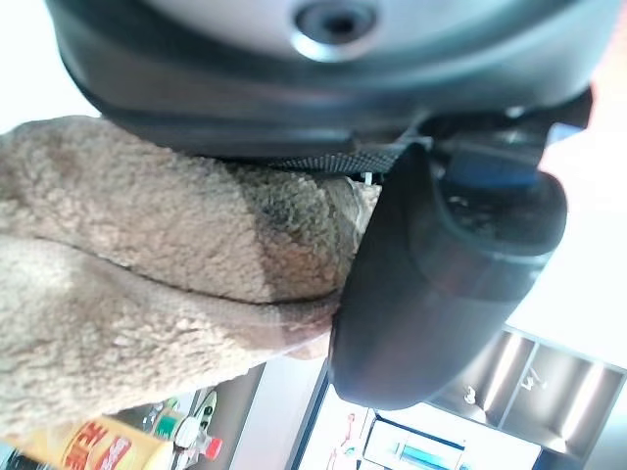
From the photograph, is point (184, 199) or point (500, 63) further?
point (184, 199)

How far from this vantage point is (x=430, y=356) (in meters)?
0.068

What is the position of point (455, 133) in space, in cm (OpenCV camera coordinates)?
(2.3, -2.1, 5.5)

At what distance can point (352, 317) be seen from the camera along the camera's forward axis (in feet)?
0.242

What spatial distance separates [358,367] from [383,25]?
7.2 centimetres

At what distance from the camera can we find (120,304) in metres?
0.080

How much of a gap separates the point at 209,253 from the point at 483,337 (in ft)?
0.222

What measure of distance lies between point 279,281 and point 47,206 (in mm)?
58

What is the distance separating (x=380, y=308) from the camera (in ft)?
0.220

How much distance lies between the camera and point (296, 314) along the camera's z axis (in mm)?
81

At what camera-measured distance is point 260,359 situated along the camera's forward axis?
91 mm

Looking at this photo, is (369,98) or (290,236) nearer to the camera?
(369,98)

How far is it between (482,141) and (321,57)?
0.104 ft

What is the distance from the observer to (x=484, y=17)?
0.040 meters

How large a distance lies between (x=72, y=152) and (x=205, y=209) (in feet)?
0.109

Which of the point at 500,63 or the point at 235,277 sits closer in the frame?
the point at 500,63

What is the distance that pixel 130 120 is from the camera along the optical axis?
0.197ft

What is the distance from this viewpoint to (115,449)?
0.292m

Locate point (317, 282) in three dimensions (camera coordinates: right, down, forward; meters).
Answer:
(-0.003, 0.010, 0.081)

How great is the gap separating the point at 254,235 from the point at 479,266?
0.168 ft

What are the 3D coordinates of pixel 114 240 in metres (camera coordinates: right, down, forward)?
(-0.054, -0.002, 0.075)
